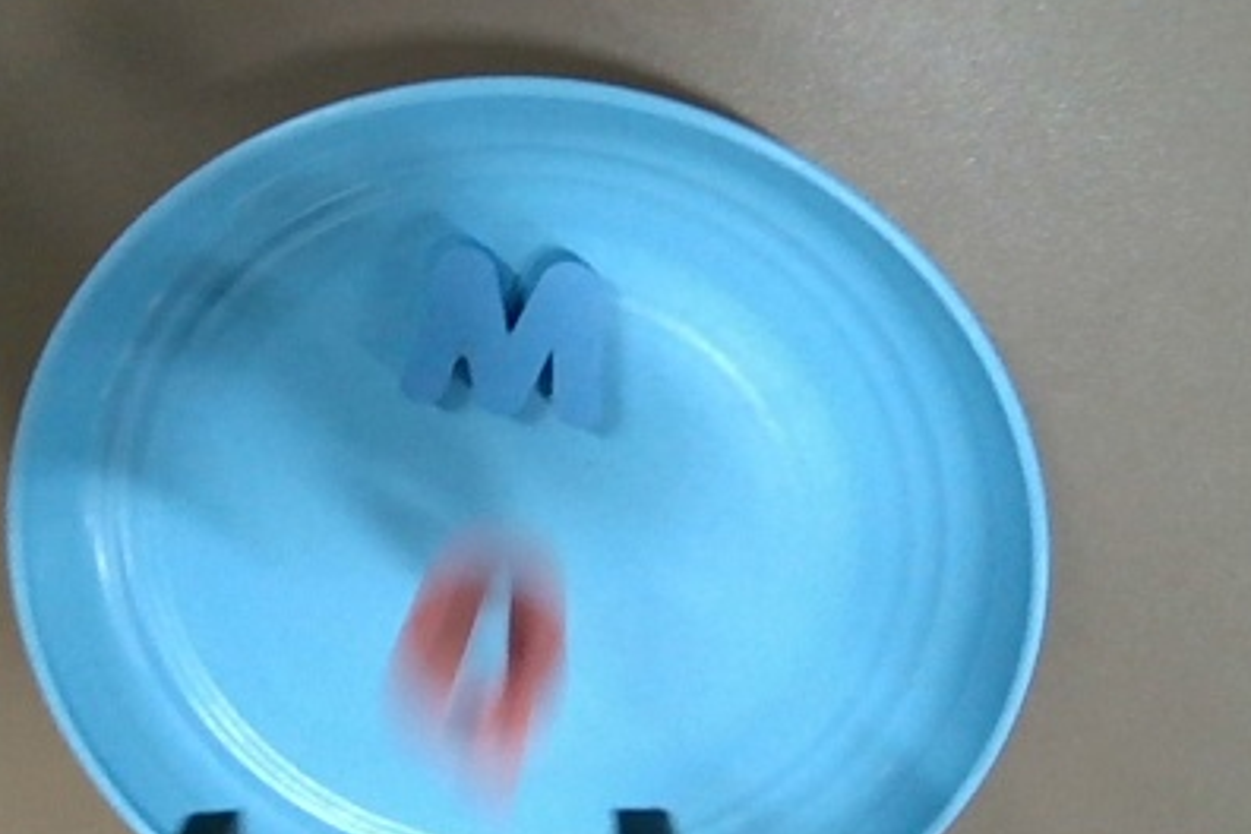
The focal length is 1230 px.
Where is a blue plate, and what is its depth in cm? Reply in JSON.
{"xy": [794, 532], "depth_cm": 24.6}
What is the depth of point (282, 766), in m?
0.271
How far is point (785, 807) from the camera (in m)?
0.262
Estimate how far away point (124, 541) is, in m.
0.250
